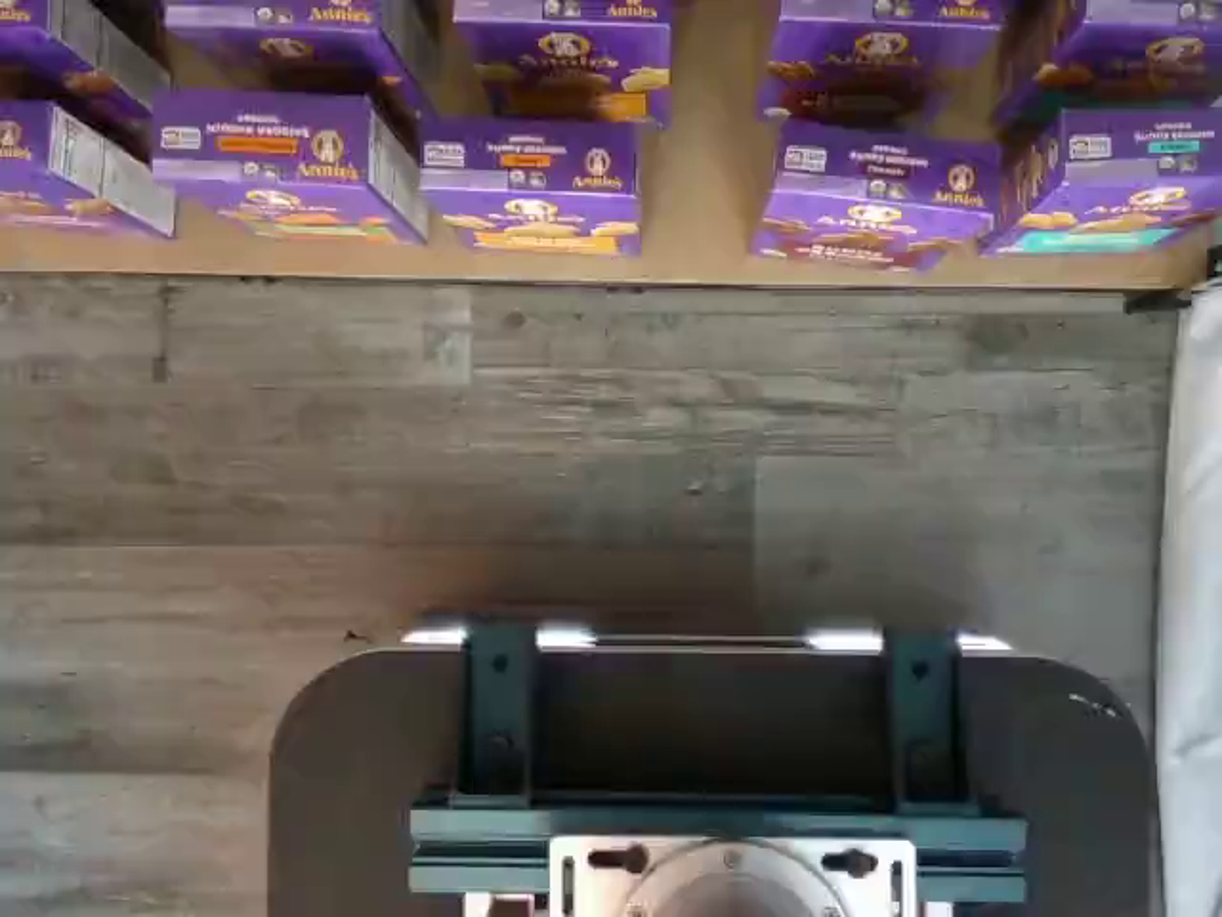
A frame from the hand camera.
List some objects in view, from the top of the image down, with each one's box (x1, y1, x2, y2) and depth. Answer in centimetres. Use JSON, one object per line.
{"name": "purple cracker box", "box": [454, 0, 672, 124], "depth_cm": 76.7}
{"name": "purple cracker box", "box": [760, 0, 1006, 126], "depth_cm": 76.7}
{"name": "purple cracker box", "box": [995, 0, 1222, 126], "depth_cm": 74.2}
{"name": "purple cracker box", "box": [166, 0, 441, 118], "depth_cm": 75.8}
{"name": "wooden shelf", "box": [0, 0, 1205, 288], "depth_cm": 91.7}
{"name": "purple cracker box", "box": [153, 90, 428, 243], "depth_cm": 73.1}
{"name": "purple cracker box", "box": [0, 101, 176, 237], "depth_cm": 75.5}
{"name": "purple cracker box", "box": [985, 109, 1222, 254], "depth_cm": 71.8}
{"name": "purple cracker box", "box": [422, 118, 640, 254], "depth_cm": 72.6}
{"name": "purple cracker box", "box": [754, 120, 999, 269], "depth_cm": 72.1}

